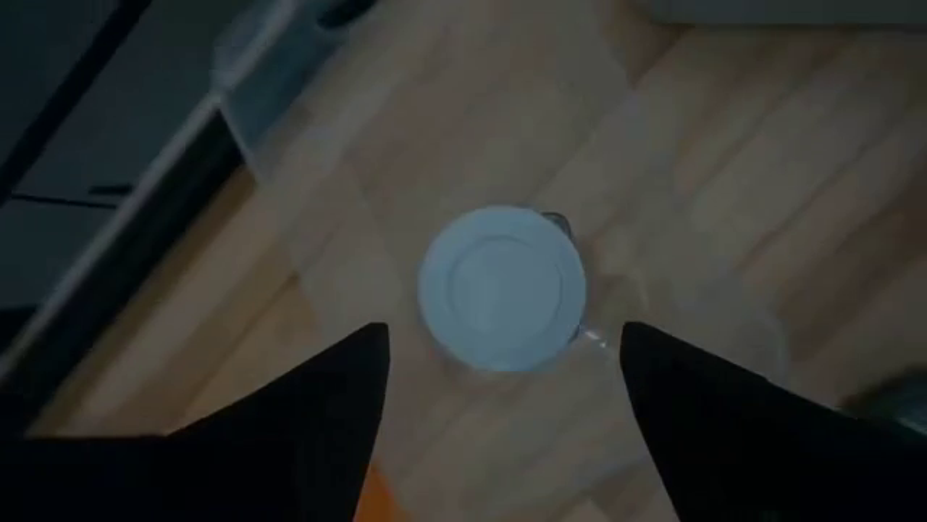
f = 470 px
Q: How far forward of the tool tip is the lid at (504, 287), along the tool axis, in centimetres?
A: 1.7cm
